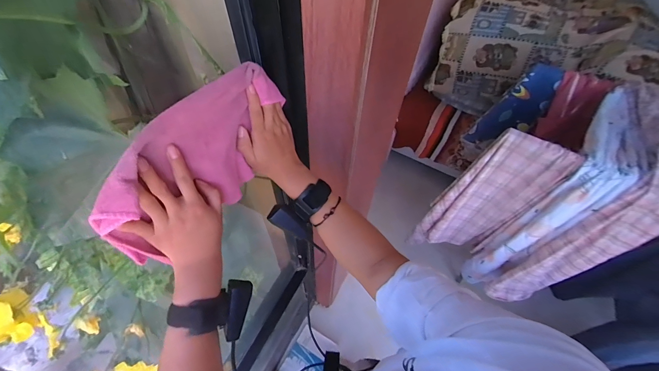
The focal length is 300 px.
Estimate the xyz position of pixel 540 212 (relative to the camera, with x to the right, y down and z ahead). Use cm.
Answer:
(100.3, 12.8, 143.7)

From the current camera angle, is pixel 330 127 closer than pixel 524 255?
Yes

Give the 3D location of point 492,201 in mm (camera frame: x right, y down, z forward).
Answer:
(884, 88, 1635)

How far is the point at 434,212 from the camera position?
188.4cm

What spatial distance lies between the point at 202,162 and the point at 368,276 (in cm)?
28.7

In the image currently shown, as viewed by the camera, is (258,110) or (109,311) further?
(109,311)

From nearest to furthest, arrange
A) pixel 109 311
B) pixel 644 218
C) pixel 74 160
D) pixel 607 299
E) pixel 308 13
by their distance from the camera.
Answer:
pixel 308 13, pixel 74 160, pixel 109 311, pixel 644 218, pixel 607 299

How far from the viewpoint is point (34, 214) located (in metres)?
0.410

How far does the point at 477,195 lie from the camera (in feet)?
5.452

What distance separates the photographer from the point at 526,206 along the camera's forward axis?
1505mm

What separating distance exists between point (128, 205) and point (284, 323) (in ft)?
4.443

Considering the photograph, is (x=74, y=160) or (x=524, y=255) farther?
(x=524, y=255)

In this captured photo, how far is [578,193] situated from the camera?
1233mm

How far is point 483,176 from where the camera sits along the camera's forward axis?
1591 millimetres

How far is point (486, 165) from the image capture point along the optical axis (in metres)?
1.546

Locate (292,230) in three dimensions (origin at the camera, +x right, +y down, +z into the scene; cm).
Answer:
(-5.7, 7.0, 46.9)

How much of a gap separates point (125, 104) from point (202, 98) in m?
0.323

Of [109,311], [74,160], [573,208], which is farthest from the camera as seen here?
[573,208]

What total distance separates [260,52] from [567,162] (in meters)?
1.456

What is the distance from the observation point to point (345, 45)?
0.333 m

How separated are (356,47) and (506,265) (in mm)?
1774

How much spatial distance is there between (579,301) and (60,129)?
2.138 m

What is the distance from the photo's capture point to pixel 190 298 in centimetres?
34.5
